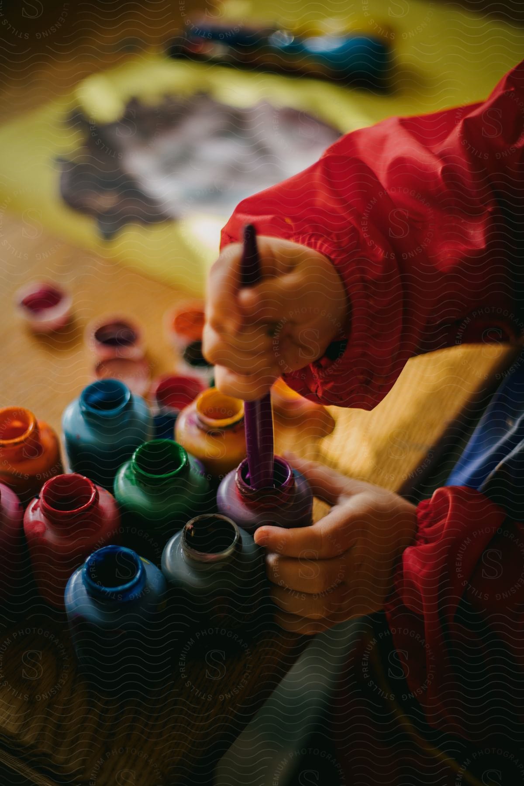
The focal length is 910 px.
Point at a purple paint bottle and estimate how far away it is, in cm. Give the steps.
Pixel: (266, 499)
Edges: (217, 497), (312, 500)
Span in the image = √((312 − 217)² + (500 − 497)²) = 95 px
True span ≈ 4.4 cm
Distance = focal length × true span / span in the image = 910 × 4.4 / 95 = 42.1 cm
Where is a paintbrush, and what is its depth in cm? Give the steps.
Pixel: (262, 405)
Edges: (247, 224), (262, 486)
Span in the image = √((262 − 247)² + (486 − 224)²) = 262 px
True span ≈ 10.9 cm
Distance = focal length × true span / span in the image = 910 × 10.9 / 262 = 37.9 cm
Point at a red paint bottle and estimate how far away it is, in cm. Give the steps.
Pixel: (67, 530)
Edges: (41, 593), (88, 480)
Span in the image = √((88 − 41)² + (593 − 480)²) = 122 px
True span ≈ 5.7 cm
Distance = focal length × true span / span in the image = 910 × 5.7 / 122 = 42.5 cm
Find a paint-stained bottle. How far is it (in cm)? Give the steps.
Pixel: (119, 620)
Edges: (105, 546), (132, 689)
Span in the image = √((132 − 105)² + (689 − 546)²) = 146 px
True span ≈ 6.5 cm
Distance = focal length × true span / span in the image = 910 × 6.5 / 146 = 40.5 cm
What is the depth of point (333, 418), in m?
0.559
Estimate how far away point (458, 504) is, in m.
0.434
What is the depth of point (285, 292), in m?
0.326
